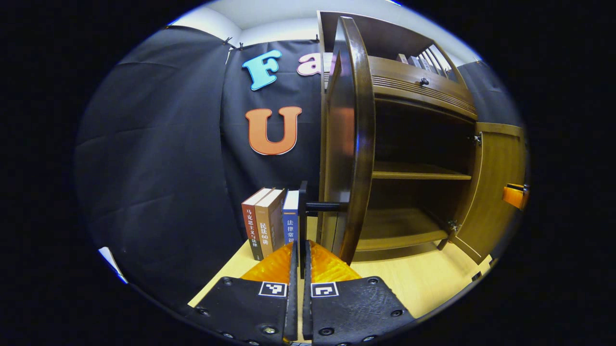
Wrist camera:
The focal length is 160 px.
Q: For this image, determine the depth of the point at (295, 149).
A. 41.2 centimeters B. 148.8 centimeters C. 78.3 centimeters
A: C
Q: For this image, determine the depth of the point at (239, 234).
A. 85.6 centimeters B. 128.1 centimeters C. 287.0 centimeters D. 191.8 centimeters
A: A
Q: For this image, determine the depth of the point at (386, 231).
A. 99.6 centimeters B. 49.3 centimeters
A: B
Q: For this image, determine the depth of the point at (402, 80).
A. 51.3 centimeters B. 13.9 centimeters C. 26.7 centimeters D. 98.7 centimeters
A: C
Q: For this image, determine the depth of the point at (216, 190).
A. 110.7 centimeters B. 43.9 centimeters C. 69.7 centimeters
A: C
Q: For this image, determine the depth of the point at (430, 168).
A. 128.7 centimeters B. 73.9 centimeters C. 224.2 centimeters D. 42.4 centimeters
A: D
